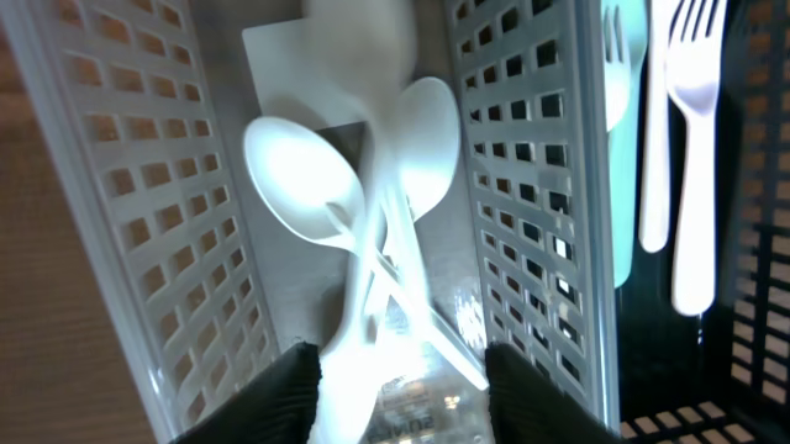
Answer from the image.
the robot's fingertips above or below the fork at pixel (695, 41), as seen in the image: below
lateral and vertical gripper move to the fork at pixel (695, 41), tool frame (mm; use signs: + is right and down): [132, -67]
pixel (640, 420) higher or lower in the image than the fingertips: lower
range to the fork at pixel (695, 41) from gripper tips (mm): 193
